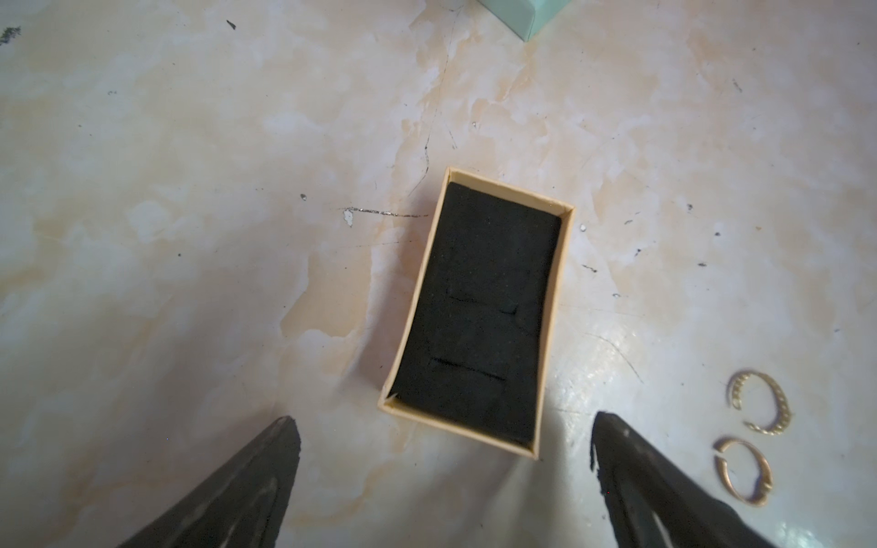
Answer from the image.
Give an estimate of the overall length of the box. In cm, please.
about 7.6 centimeters

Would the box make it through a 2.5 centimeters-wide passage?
no

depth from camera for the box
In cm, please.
about 9.8 centimeters

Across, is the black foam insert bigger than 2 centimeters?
yes

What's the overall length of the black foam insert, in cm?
about 6.8 centimeters

